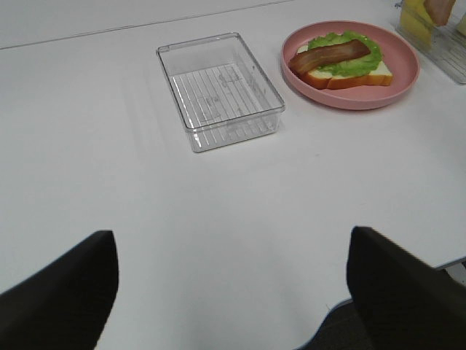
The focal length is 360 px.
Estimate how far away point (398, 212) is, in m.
0.414
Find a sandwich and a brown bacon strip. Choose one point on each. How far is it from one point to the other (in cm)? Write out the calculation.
Sandwich: pixel (336, 61), depth ≈ 54.9 cm
Brown bacon strip: pixel (306, 61), depth ≈ 55.1 cm
Difference across the image ≈ 4.4 cm
Depth difference = 55.1 - 54.9 = 0.2 cm
Straight-line distance = √(difference across the image² + depth difference²) = √(4.4² + 0.2²) = 4.4 cm
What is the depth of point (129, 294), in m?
0.353
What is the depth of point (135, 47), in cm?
63.1
